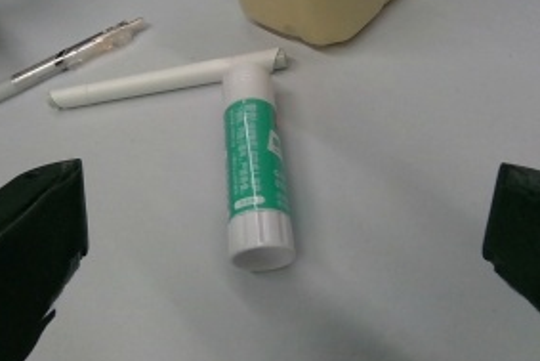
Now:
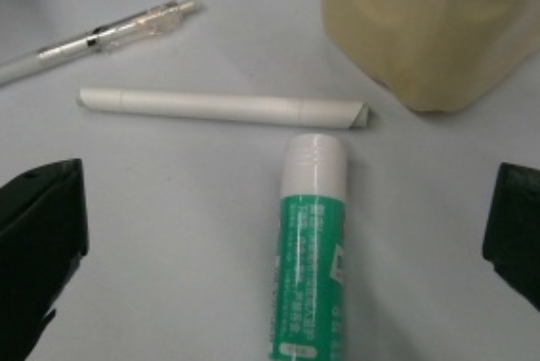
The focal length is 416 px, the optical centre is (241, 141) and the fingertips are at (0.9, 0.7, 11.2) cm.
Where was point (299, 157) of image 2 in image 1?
[233, 79]
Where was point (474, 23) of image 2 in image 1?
out of view
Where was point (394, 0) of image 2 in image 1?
out of view
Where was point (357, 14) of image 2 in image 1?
out of view
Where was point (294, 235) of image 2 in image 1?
[235, 128]
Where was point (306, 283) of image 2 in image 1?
[248, 156]
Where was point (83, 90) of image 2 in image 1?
[52, 92]
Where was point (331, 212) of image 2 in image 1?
[262, 109]
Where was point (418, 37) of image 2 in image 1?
out of view
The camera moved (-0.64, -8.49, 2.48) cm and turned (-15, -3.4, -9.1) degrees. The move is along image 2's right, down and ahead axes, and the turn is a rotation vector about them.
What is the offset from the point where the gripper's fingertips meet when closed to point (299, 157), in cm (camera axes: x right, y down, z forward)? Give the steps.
In image 1: (233, 79)
Lens distortion: small
With the camera's turn undone = (233, 79) rotated by (15, 3.4, 9.1) degrees = (278, -38)
Disparity in y = -38 − 157 = -195 px
Pixels from centre = -38 − 141 = -179 px
Depth = (focal length × move down − pixels from centre × move ahead) / disparity = (416 × (-8.49) − (-179) × 2.48) / (-195) = (-3531.84 − (-443.92)) / (-195) = -3087.92 / (-195) = 15.8 cm
Right of the camera = (x − centre x) × depth / focal length = (299 − 241) × 15.8 / 416 = 2.2 cm
Down from the camera = (y − centre y) × depth / focal length = (157 − 141) × 15.8 / 416 = 0.6 cm
Offset = (right, down, depth) − fingertips = (2.2, 0.6, 15.8) − (0.9, 0.7, 11.2) = (1.3, -0.1, 4.6) cm
Is that point where the fingertips would close? no
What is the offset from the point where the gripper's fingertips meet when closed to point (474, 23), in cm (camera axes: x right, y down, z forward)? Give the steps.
In image 1: out of view, so can't triangulate
Depth ≈ 11.9 cm
Right of the camera = (x − centre x) × depth / focal length = (474 − 241) × 11.9 / 416 = 6.7 cm
Down from the camera = (y − centre y) × depth / focal length = (23 − 141) × 11.9 / 416 = -3.4 cm
Offset = (right, down, depth) − fingertips = (6.7, -3.4, 11.9) − (0.9, 0.7, 11.2) = (5.8, -4.1, 0.7) cm
Is that point where the fingertips would close? no
